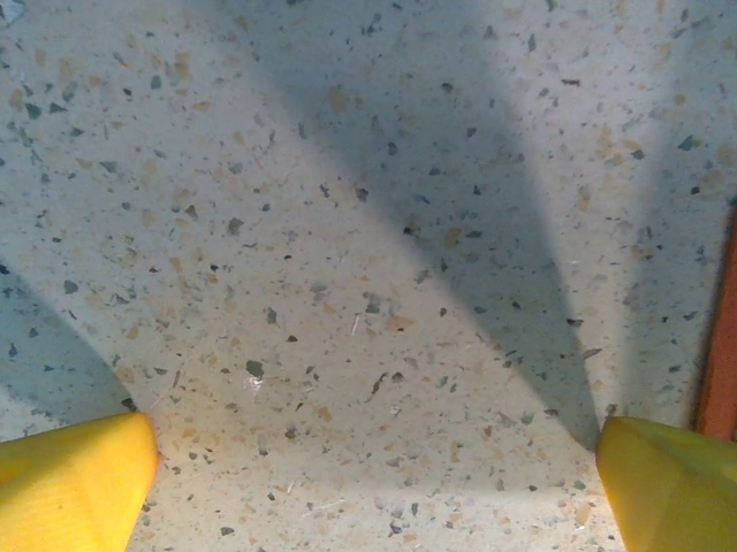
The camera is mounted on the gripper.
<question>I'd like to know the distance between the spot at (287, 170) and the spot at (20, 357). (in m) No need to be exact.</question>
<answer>0.07</answer>
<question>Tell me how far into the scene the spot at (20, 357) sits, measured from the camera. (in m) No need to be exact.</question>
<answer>0.09</answer>
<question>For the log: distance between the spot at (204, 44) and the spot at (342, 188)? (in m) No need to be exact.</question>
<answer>0.03</answer>
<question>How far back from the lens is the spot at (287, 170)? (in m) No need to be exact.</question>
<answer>0.08</answer>
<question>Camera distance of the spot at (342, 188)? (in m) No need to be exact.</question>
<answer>0.08</answer>
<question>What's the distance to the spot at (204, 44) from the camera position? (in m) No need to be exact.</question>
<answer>0.08</answer>
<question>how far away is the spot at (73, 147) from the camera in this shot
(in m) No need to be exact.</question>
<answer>0.08</answer>
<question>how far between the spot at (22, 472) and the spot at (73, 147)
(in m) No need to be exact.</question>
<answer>0.05</answer>
